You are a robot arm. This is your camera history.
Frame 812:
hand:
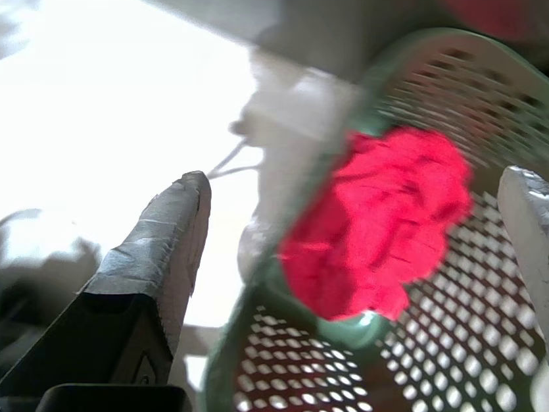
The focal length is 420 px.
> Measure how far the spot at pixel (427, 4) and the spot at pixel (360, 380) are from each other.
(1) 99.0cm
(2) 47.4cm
2
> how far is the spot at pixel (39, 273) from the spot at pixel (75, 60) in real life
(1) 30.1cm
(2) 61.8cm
1
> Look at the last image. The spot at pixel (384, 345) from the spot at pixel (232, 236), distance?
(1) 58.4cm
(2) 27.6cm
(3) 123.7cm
2
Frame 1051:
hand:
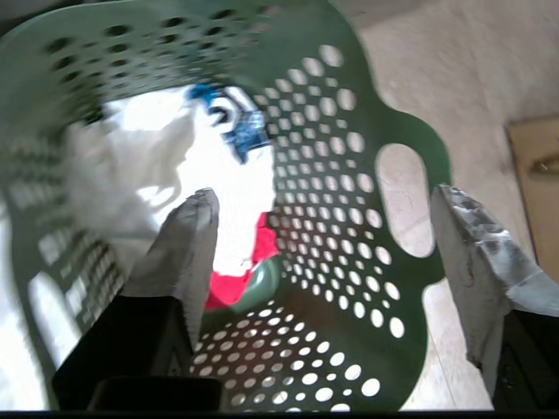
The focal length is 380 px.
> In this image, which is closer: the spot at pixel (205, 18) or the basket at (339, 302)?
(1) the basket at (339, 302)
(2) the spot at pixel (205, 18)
2
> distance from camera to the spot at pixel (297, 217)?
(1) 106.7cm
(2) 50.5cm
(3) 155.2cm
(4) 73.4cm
2
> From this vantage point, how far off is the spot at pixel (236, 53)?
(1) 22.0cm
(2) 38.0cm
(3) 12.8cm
2
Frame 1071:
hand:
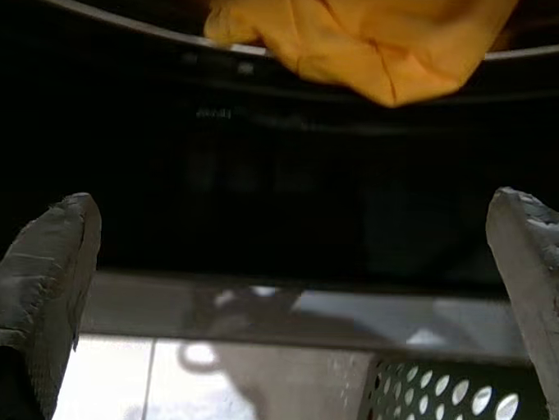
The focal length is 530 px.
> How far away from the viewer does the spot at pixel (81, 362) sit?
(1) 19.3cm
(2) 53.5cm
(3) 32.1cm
2
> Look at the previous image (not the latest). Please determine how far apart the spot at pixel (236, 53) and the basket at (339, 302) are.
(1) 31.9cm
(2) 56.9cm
1
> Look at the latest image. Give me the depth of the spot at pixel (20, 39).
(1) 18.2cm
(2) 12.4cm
1
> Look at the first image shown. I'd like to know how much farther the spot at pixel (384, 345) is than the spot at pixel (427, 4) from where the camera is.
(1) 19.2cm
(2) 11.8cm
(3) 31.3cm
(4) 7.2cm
3
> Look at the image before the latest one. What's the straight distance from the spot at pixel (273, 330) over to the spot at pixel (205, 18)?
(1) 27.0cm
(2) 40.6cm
2
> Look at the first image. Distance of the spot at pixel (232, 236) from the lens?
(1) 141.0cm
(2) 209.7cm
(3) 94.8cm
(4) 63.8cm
4
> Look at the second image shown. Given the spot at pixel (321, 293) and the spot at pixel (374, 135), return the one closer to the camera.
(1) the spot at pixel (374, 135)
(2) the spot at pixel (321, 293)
1
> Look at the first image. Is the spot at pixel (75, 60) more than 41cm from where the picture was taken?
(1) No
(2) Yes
2
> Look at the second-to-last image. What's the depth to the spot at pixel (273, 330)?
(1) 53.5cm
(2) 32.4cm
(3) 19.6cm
1
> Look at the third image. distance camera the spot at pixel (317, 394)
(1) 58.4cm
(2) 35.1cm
1
